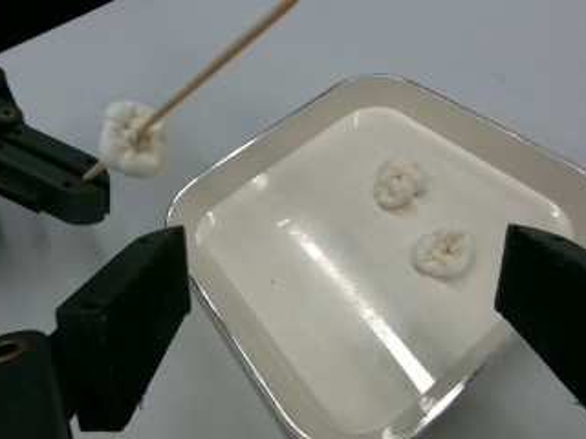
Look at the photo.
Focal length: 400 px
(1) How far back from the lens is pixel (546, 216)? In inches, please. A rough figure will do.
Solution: Pixel (546, 216) sits about 6 in away.
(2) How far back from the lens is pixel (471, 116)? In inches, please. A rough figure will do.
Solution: Pixel (471, 116) sits about 7 in away.
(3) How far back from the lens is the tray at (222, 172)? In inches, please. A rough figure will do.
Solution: The tray at (222, 172) sits about 8 in away.
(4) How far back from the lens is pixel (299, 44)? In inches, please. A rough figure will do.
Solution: Pixel (299, 44) sits about 12 in away.
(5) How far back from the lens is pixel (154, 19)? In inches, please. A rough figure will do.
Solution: Pixel (154, 19) sits about 15 in away.
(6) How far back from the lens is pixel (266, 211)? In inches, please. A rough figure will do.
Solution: Pixel (266, 211) sits about 8 in away.
